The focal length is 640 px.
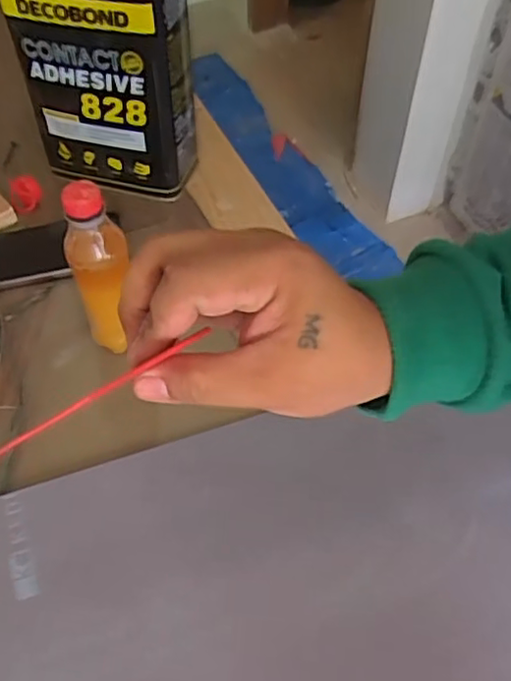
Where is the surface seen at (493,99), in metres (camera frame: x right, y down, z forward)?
(0.446, -0.445, 1.321)

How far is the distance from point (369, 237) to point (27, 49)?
1.05 m

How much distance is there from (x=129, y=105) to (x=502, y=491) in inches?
19.93

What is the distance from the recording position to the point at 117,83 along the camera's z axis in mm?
654

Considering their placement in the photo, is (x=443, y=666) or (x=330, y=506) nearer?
(x=443, y=666)

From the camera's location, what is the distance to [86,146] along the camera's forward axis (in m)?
0.72

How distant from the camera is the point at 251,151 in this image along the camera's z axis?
1755mm

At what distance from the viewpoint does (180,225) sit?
2.445ft

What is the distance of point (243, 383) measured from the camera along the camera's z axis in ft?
0.88

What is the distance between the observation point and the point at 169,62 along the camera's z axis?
649mm

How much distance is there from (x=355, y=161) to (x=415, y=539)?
1375mm

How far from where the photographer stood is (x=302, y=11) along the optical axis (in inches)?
91.28

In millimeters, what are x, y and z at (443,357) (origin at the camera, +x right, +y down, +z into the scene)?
(84, 10, 298)

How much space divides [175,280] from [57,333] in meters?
0.41

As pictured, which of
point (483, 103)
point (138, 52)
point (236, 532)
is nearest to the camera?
point (236, 532)

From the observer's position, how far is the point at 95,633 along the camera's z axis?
1.498 feet

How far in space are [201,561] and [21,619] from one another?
0.15 m

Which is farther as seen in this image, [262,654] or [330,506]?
[330,506]

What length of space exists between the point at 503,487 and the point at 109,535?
1.068 ft

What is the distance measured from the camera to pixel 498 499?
525 millimetres

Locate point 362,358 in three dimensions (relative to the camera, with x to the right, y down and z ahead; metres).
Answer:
(0.045, 0.009, 0.281)

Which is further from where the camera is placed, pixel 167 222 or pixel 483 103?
pixel 483 103

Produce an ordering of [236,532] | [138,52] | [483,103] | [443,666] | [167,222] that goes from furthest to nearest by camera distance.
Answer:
[483,103] → [167,222] → [138,52] → [236,532] → [443,666]
